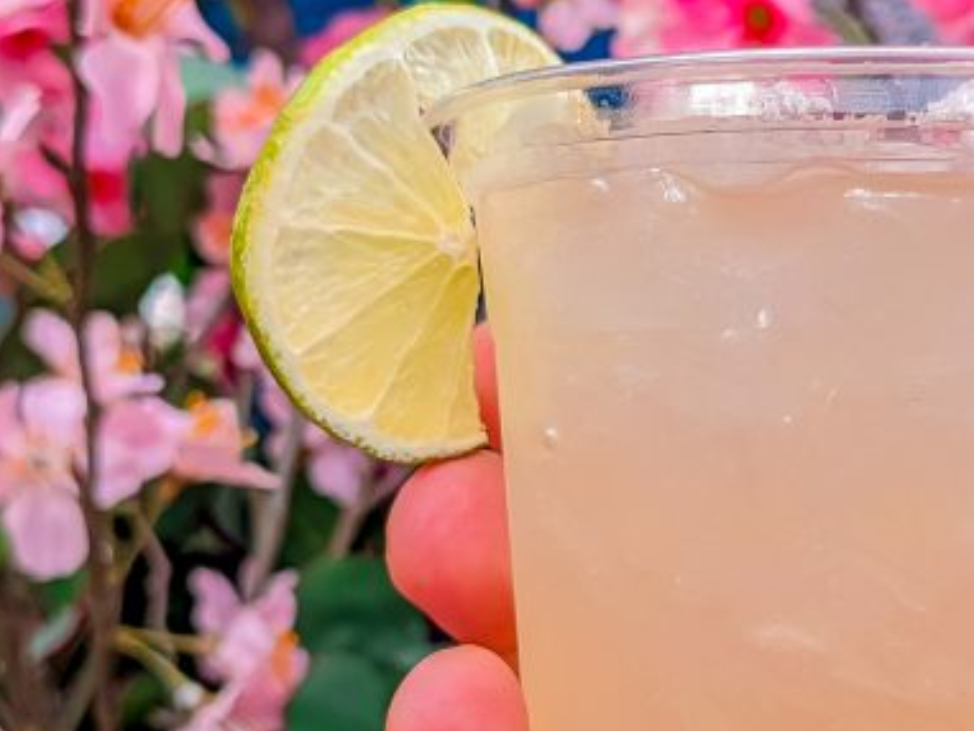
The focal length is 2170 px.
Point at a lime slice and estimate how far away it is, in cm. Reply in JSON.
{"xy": [374, 236], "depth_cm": 22.8}
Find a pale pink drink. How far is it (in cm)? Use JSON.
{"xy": [867, 607], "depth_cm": 18.8}
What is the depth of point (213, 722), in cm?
32.7
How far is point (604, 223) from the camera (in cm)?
19.5
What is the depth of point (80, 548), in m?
0.308
